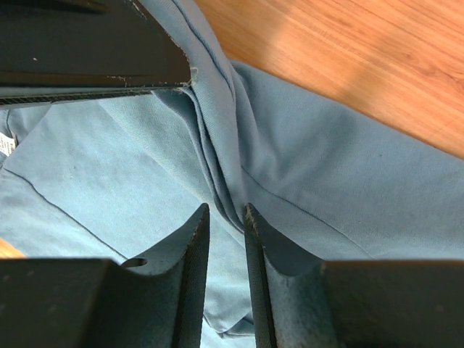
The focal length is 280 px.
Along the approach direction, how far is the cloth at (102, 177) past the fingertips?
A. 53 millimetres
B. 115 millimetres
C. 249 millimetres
A.
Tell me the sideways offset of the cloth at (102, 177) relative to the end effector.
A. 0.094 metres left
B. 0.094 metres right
A.
